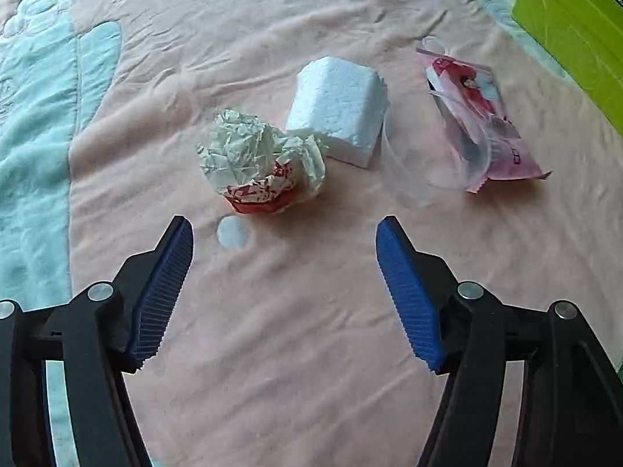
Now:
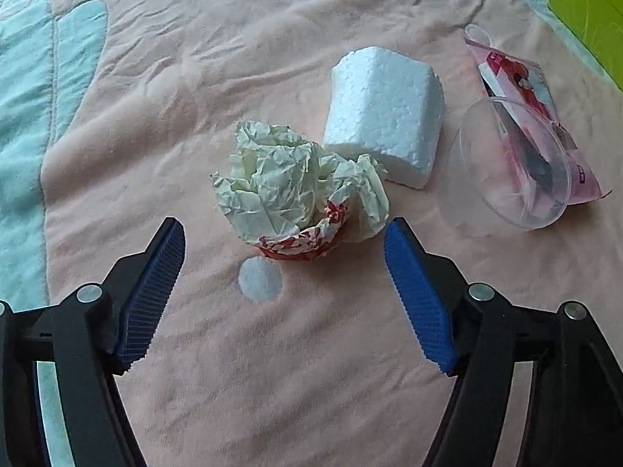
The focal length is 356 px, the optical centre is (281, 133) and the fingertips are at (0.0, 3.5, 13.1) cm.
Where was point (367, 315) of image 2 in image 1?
[318, 263]
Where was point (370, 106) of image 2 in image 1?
[320, 101]
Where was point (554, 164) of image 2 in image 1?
[482, 145]
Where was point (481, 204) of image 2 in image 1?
[421, 182]
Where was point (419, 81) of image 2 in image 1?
[363, 82]
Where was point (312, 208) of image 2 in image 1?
[265, 168]
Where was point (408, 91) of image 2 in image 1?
[353, 89]
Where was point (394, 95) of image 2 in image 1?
[342, 92]
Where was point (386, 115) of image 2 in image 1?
[333, 107]
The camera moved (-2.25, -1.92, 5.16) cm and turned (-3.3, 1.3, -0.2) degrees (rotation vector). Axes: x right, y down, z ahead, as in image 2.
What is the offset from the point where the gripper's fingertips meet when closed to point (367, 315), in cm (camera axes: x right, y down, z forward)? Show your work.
Match in image 1: (318, 263)
Lens distortion: too large to triangulate
Depth ≈ 13.8 cm
Right of the camera ≈ 3.8 cm
Down from the camera ≈ 8.0 cm
Offset = (right, down, depth) − fingertips = (3.8, 8.0, 13.8) − (0.0, 3.5, 13.1) = (3.8, 4.5, 0.7) cm
Between the fingers? no
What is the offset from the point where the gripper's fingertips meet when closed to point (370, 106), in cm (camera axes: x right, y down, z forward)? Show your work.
Match in image 1: (320, 101)
Lens distortion: small
Without the rotation = (320, 101) rotated by (3.3, -1.3, 0.2) degrees = (312, 80)
Disparity in x = 312 − 370 = -58 px
Pixels from centre = 312 − 281 = 31 px
Depth = (focal length × move right − pixels from centre × move ahead) ÷ disparity = (356 × (-2.25) − 31 × 5.16) ÷ (-58) = (-801 − 159.96) ÷ (-58) = -960.96 ÷ (-58) = 16.6 cm
Right of the camera = (x − centre x) × depth ÷ focal length = (370 − 281) × 16.6 ÷ 356 = 4.2 cm
Down from the camera = (y − centre y) × depth ÷ focal length = (106 − 133) × 16.6 ÷ 356 = -1.3 cm
Offset = (right, down, depth) − fingertips = (4.2, -1.3, 16.6) − (0.0, 3.5, 13.1) = (4.2, -4.8, 3.5) cm
Between the fingers? no
